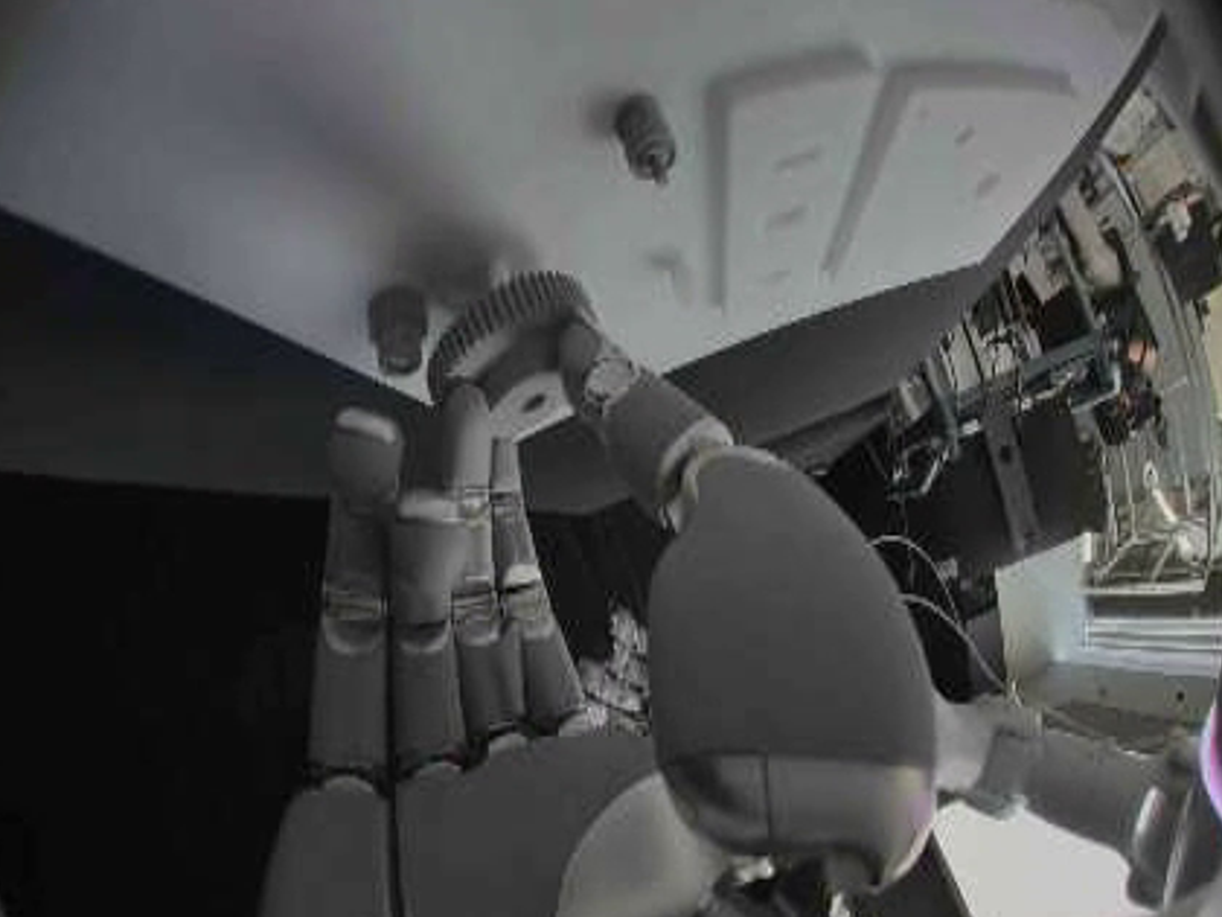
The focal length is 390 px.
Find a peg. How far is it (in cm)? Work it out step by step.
Location: (397, 330)
Edges: (398, 286), (398, 374)
Size in pixels = 374 - 286 = 88 px
Real size: about 2.7 cm
Distance = focal length * real size / size in pixels = 390 * 2.7 / 88 = 12.0 cm
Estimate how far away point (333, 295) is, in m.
0.114
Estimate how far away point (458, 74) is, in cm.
6.9
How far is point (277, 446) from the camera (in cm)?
18.8
